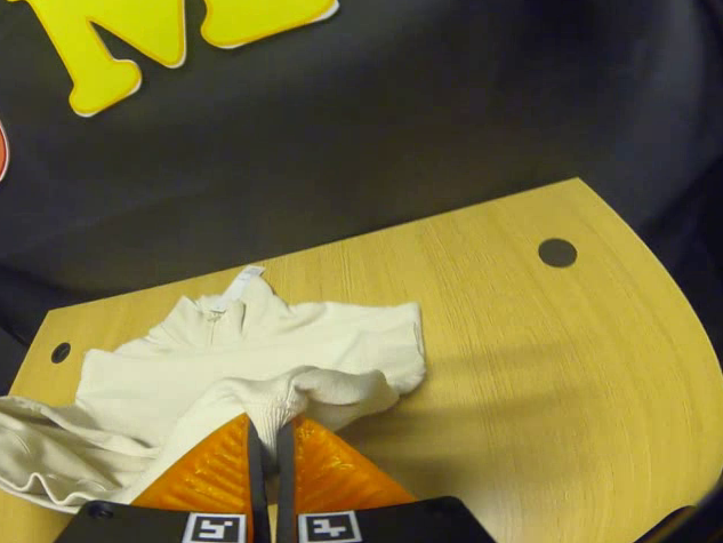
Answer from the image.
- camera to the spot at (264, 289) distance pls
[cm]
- 52.9 cm
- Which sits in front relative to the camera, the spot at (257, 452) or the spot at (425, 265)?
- the spot at (257, 452)
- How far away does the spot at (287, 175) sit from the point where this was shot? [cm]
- 46.8 cm
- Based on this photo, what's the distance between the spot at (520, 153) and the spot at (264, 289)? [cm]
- 45.0 cm
